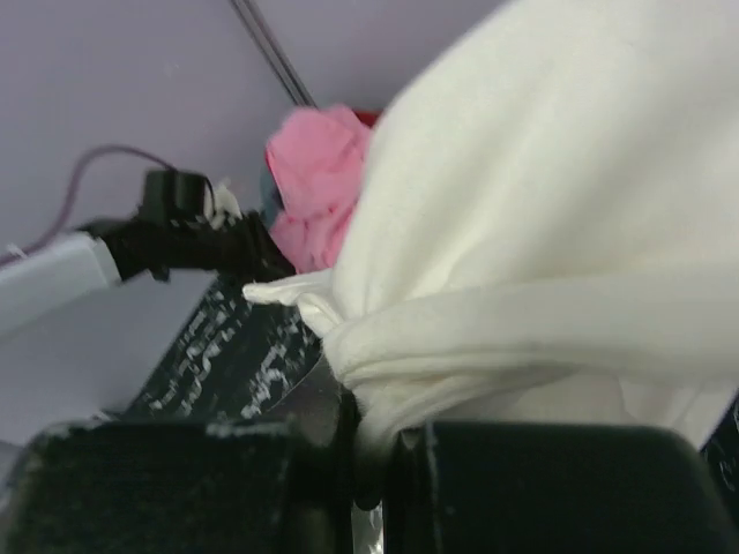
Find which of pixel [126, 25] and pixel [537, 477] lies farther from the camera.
Pixel [126, 25].

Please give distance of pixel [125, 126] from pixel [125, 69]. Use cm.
8.2 centimeters.

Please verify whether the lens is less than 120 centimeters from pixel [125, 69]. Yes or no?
Yes.

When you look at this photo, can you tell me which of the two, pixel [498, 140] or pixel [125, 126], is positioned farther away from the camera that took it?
Pixel [125, 126].

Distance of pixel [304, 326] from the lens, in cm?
72.0 centimeters.

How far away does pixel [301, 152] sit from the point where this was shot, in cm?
80.4 centimeters.

